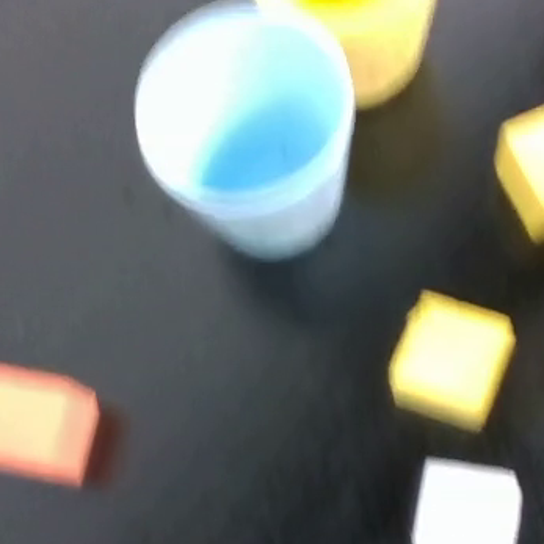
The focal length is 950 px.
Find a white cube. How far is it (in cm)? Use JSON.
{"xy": [467, 522], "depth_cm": 35.7}
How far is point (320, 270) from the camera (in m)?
0.424
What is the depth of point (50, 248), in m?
0.454
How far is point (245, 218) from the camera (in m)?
0.341
